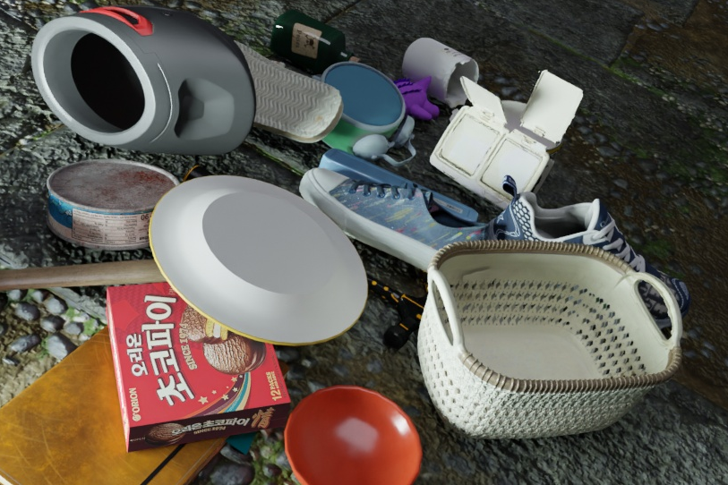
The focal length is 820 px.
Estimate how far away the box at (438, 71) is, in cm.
121.6
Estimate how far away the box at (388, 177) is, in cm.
102.4
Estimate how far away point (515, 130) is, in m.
0.993
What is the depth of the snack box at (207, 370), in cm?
73.6
